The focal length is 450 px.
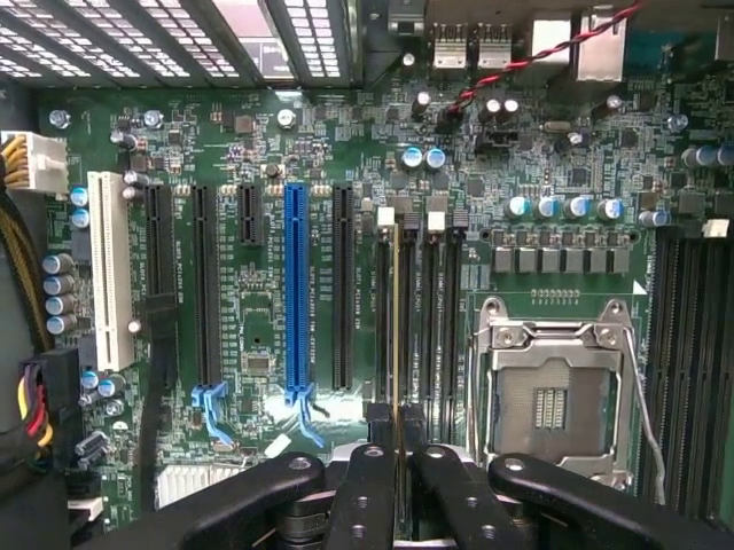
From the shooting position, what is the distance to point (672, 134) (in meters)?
0.196

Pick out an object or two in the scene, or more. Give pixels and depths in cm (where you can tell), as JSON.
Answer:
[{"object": "empty processor socket", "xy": [549, 395], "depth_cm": 20.6}, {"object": "ram", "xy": [397, 322]}, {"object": "motherboard", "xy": [263, 149], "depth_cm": 19.9}]

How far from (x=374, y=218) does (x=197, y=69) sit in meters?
0.092

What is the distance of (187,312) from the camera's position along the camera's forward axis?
20.6cm

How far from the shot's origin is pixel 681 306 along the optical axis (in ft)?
0.653

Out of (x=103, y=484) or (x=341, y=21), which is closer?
(x=341, y=21)

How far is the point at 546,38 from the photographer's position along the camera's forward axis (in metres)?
0.166

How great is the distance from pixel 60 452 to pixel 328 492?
0.160m

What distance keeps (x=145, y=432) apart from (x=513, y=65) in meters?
0.214

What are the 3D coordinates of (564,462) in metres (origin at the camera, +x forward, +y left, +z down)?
(0.206, -0.092, 0.084)

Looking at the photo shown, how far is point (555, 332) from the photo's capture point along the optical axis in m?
0.202

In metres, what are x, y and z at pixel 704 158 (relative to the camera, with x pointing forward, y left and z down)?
(0.190, -0.144, -0.052)

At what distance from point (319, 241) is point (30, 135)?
0.122 meters

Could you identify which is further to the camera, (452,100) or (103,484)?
(103,484)

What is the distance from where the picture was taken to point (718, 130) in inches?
7.72

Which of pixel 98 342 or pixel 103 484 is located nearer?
pixel 98 342

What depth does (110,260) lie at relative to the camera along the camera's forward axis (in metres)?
0.191

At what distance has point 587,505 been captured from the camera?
0.283ft
